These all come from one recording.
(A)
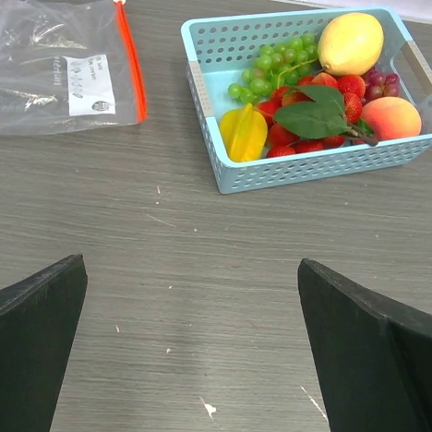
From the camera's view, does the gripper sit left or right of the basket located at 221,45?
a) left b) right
a
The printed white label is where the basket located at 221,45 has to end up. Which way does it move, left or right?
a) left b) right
a
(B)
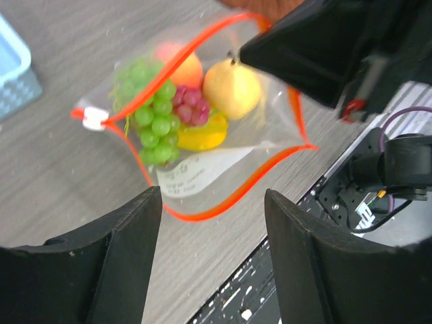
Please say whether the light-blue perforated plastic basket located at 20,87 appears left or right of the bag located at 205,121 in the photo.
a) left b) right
a
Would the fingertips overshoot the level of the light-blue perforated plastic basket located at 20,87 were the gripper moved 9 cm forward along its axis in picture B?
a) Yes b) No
b
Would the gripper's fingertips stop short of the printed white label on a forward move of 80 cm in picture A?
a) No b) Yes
a
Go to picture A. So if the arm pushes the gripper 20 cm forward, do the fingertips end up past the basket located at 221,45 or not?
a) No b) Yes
a
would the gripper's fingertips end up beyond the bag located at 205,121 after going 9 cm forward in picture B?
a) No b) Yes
a
